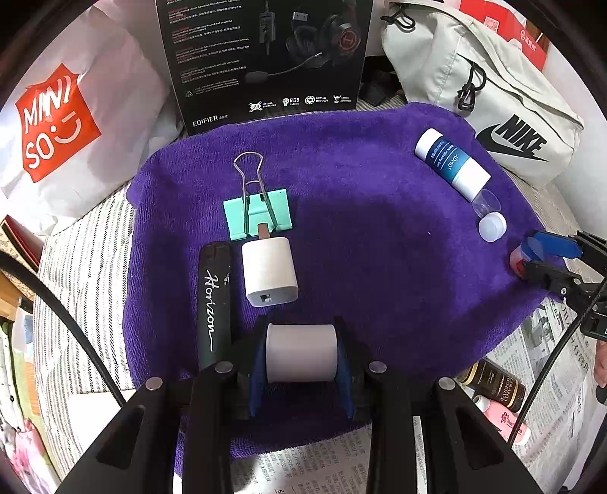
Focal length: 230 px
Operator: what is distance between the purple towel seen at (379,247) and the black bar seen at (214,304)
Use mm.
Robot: Estimated: 110 millimetres.
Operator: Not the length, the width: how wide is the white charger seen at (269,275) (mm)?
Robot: About 25 millimetres, judging by the image.
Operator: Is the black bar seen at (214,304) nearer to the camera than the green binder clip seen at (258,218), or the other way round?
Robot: Closer: the black bar
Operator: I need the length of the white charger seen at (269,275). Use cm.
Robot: It's about 4.4 centimetres long.
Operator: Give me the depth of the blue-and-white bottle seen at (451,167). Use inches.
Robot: The camera is 6.5 inches from the blue-and-white bottle seen at (451,167).
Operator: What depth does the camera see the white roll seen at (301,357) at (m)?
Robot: Looks like 0.094 metres.
